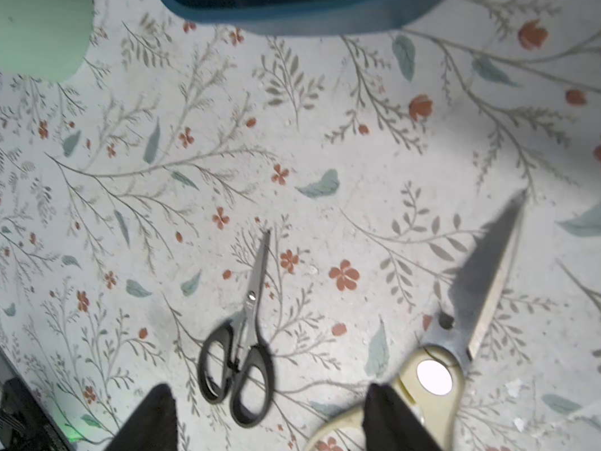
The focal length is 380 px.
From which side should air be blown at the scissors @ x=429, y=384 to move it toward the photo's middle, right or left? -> Right.
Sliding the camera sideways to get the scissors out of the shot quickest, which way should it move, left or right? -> Left.
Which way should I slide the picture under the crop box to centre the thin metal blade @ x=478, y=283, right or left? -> Left.
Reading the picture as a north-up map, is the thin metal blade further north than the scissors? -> Yes.
